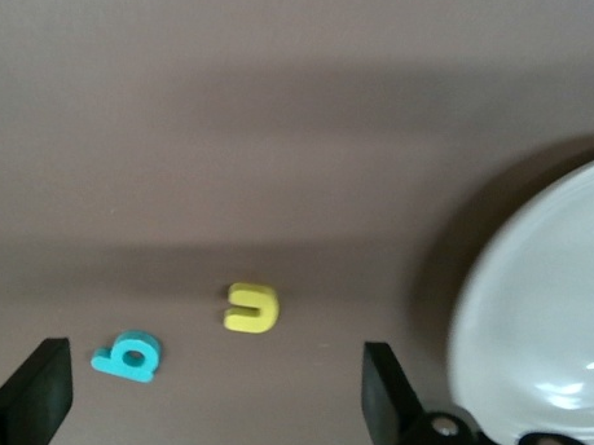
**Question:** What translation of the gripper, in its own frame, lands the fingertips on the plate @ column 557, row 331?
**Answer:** 170 mm to the right, 35 mm down, 90 mm forward

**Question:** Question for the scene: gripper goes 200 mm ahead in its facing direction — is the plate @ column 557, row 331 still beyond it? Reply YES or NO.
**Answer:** NO

